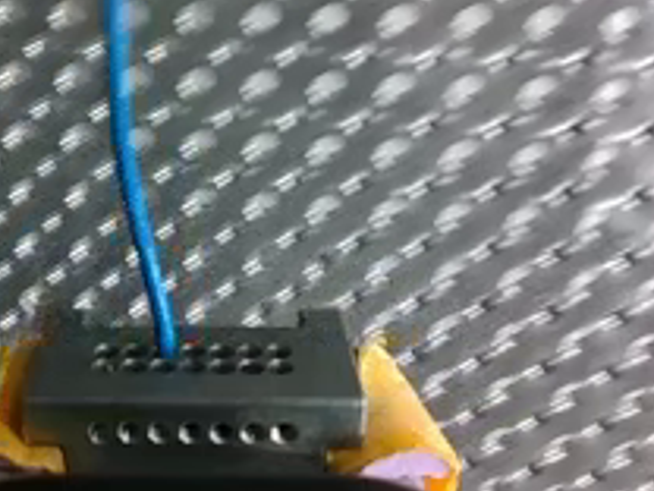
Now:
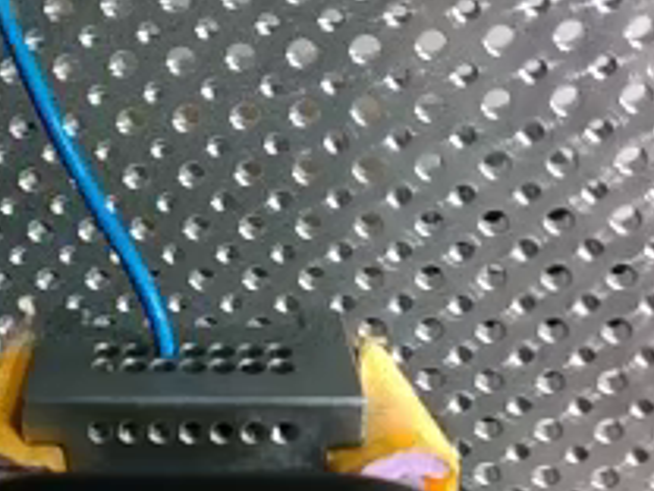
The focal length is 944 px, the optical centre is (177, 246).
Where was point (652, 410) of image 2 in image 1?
out of view
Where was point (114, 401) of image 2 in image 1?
moved
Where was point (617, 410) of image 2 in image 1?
out of view
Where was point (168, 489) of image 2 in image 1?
on the gripper
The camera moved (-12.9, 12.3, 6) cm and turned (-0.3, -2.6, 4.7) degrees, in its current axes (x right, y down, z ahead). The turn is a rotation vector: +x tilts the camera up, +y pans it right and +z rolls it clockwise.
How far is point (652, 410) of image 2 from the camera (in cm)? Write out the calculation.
In image 1: out of view, so can't triangulate
Estimated depth ≈ 33.0 cm
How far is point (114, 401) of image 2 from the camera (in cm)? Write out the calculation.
In image 1: it moved, so can't triangulate
Estimated depth ≈ 11.2 cm
